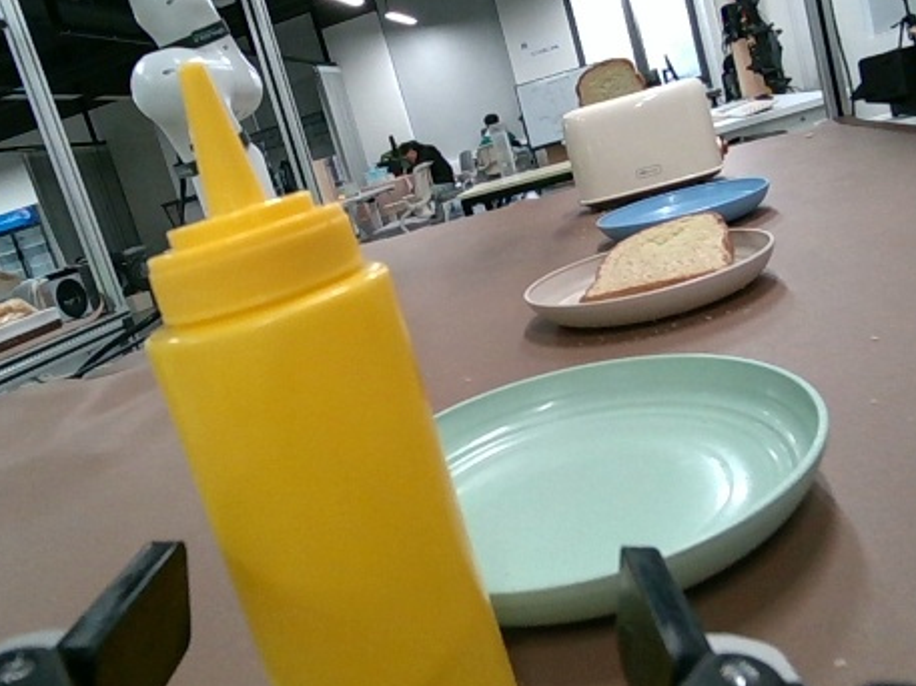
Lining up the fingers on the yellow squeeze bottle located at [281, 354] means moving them 1.9 centimetres left and 5.2 centimetres up.
